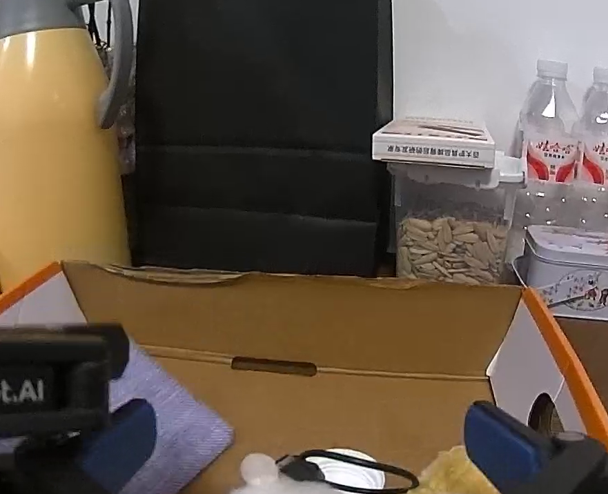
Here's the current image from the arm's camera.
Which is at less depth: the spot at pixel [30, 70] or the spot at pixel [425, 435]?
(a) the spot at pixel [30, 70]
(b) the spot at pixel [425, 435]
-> b
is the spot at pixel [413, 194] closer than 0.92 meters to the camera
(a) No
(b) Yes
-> b
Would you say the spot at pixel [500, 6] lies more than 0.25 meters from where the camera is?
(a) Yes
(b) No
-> a
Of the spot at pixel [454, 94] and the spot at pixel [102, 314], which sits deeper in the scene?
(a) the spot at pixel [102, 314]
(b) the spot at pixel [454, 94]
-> b
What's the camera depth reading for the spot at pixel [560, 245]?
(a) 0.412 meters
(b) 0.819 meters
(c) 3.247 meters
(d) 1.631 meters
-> a
